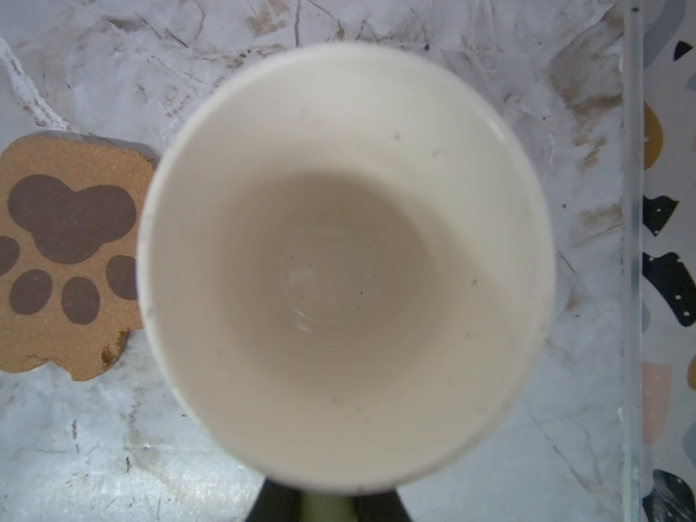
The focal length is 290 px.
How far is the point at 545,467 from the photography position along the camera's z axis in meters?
0.177

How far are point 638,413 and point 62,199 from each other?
40.8 centimetres

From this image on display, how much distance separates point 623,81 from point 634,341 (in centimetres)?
17.5

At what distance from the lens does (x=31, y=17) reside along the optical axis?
0.157m

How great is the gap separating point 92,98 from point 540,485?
0.332 metres

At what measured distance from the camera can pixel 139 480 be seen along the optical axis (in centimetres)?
15.4

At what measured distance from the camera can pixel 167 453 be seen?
6.13 inches

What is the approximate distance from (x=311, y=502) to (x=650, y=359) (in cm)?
28.9

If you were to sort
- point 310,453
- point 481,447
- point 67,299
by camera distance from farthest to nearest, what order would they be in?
point 481,447, point 67,299, point 310,453

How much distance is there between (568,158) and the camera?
187 mm

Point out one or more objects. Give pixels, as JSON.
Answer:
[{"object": "light green mug", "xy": [346, 252]}]

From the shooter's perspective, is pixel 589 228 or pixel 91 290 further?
pixel 589 228

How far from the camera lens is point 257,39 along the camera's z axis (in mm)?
170

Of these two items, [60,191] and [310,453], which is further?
[60,191]

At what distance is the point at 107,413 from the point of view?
0.153 m

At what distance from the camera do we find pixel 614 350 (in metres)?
0.185

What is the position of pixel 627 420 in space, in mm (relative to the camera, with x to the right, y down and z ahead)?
(162, 87, 184)

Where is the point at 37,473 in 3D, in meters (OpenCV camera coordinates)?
(-0.169, 0.108, 0.148)
